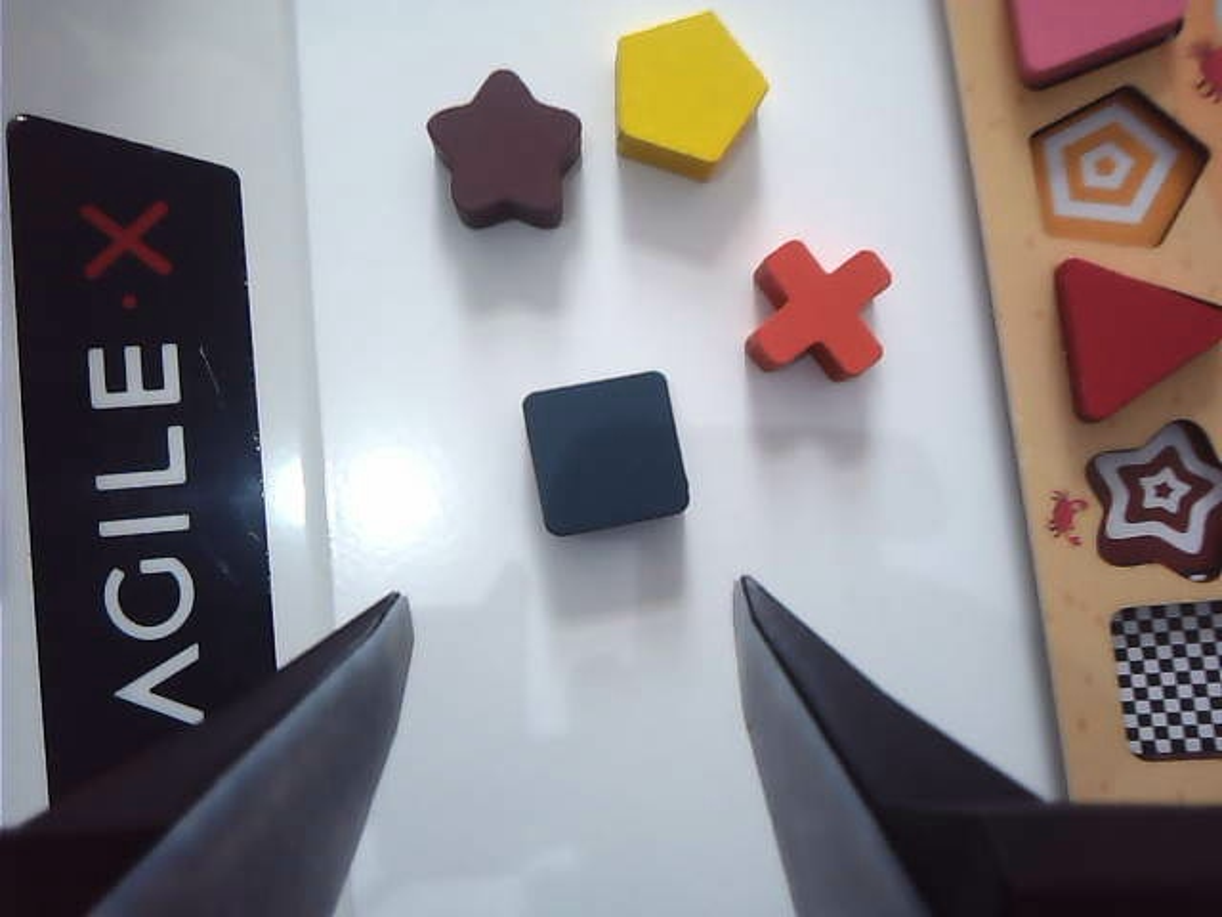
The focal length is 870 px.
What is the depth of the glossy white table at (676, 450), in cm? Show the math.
True span ~ 16.3 cm
Endpoints: (327, 470), (1004, 433)
Apparent span = sqrt((1004 - 327)**2 + (470 - 433)**2) = 678 px
Depth = focal length * true span / apparent span = 870 * 16.3 / 678 = 20.9 cm
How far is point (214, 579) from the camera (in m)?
0.195
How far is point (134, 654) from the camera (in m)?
0.193
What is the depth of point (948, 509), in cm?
21.3
